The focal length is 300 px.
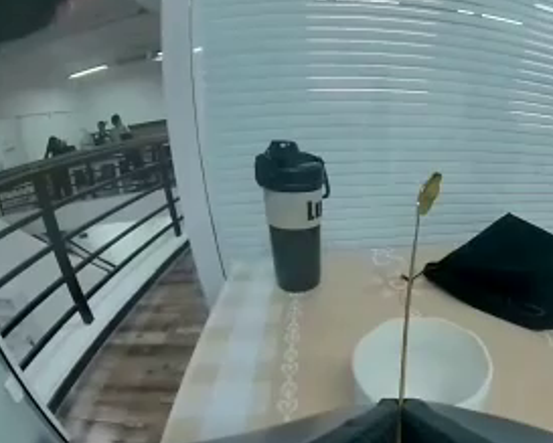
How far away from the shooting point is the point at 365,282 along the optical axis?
0.450 meters

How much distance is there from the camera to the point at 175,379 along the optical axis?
4.546ft

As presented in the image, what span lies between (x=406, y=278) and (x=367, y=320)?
0.390ft

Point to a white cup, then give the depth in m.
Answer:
[422, 363], 0.224 m

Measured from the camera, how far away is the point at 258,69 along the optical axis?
0.545 metres

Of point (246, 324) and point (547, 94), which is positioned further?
point (547, 94)

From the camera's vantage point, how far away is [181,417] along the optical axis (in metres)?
0.275

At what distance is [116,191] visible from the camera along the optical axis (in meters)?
3.315

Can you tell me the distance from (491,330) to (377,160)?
1.231 ft

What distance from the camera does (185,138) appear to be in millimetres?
580

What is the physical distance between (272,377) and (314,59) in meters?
0.504

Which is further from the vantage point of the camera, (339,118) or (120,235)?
(120,235)

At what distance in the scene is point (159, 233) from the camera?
8.796 ft

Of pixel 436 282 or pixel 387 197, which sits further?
pixel 387 197

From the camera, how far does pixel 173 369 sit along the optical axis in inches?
57.14

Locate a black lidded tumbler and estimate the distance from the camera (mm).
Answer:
(292,217), 412 mm

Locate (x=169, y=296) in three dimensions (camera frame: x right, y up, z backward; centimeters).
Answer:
(-72.8, -47.8, -210.4)

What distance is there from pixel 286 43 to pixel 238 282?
0.416 m

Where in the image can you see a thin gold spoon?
[406,318]

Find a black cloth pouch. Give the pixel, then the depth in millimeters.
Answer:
(517,268), 346 millimeters

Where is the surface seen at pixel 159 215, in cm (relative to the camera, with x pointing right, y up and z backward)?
(-107.4, 6.2, -294.1)
